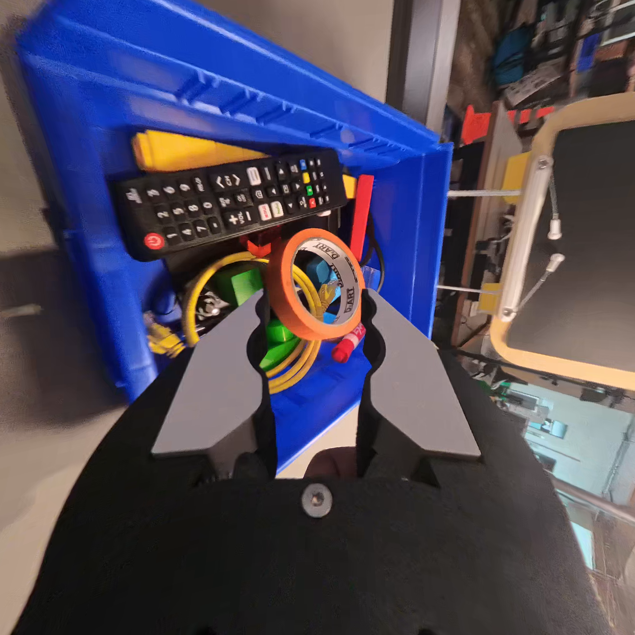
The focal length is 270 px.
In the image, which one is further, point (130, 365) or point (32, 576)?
point (32, 576)

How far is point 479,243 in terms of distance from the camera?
140.3 cm

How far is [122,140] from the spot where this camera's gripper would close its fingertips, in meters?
0.144

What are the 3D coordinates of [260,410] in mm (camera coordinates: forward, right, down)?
(72, -15, 25)

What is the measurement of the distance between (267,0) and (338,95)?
0.143m

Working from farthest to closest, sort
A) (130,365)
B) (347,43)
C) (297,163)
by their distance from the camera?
(347,43) > (297,163) > (130,365)

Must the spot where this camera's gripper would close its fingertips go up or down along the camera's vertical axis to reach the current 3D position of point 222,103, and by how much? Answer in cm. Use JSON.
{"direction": "up", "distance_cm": 9.8}

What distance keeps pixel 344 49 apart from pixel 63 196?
0.981ft

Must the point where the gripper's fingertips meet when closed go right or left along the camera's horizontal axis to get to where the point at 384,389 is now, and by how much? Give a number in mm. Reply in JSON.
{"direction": "right", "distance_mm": 21}

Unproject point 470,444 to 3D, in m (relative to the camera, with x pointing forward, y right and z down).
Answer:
(0.064, 0.037, 0.031)

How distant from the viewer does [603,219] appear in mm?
324

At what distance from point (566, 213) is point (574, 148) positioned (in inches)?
2.95

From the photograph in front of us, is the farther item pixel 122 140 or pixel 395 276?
pixel 395 276

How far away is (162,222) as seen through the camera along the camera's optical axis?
15.4 centimetres

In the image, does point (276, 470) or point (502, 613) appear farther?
point (276, 470)

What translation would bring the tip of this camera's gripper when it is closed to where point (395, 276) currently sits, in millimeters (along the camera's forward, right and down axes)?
(175, 97, -36)

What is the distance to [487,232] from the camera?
60.11 inches

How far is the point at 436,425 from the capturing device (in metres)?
0.069

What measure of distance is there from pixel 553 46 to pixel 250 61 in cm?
470.3

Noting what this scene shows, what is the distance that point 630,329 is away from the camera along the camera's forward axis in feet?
1.073

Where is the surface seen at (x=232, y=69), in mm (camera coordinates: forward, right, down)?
(114, -37, -106)

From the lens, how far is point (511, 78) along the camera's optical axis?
302.9 centimetres

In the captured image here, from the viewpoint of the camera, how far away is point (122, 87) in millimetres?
115

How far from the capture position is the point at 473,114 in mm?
2705

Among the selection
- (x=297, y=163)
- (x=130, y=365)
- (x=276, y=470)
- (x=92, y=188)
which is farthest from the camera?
(x=297, y=163)

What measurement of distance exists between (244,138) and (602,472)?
6.810 meters

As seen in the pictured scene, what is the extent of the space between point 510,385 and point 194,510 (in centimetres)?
448.4
